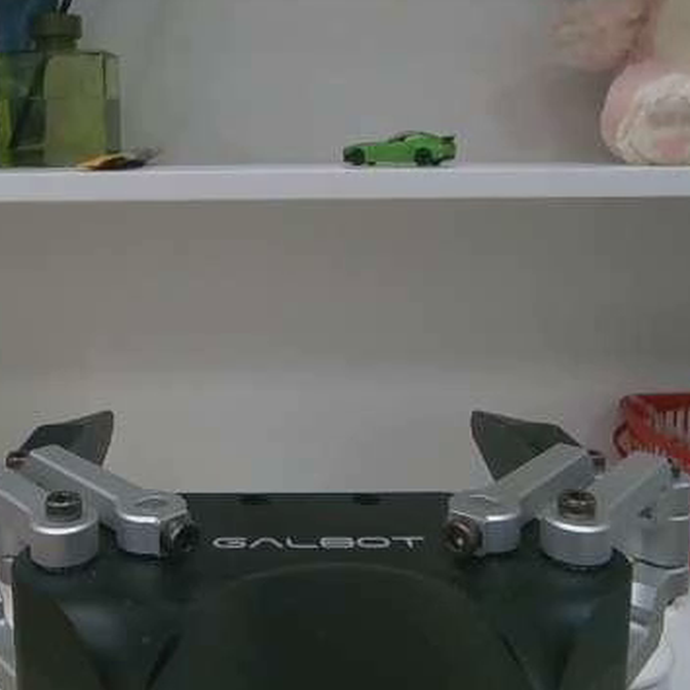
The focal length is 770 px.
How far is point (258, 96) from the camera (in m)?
0.711
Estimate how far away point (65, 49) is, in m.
0.590
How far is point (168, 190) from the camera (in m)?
0.487
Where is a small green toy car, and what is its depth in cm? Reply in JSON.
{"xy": [421, 151], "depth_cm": 53.9}
